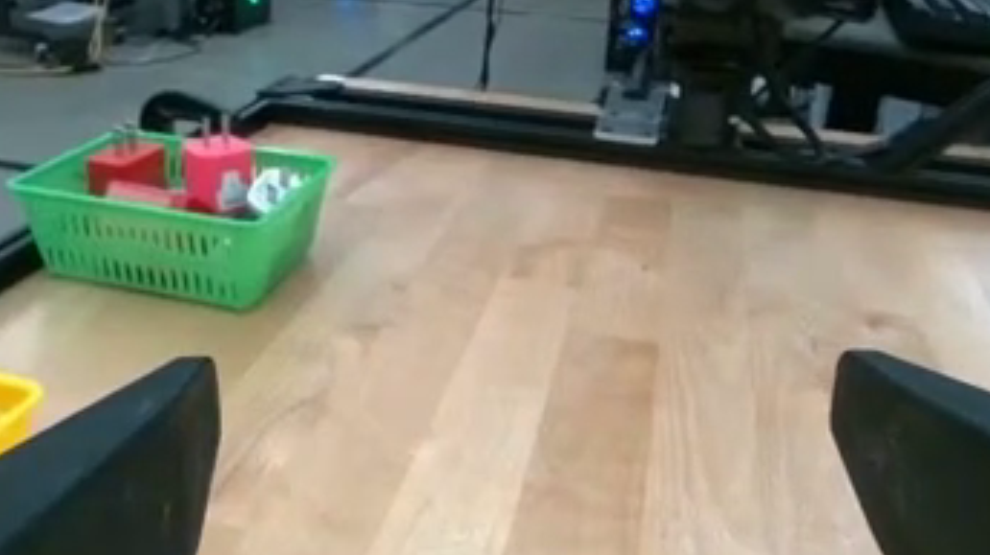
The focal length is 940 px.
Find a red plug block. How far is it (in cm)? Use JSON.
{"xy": [220, 156], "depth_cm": 53.0}
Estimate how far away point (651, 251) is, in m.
0.60
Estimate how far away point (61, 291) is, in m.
0.52
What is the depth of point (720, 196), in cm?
69.3
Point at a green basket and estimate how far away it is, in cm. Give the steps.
Location: (156, 251)
Edges: (19, 199), (313, 236)
Apparent size = sqrt((313 - 19)^2 + (236 - 199)^2) = 296 px
Actual size: about 16.2 cm
Distance from the camera = focal length * actual size / apparent size = 940 * 16.2 / 296 = 51.4 cm
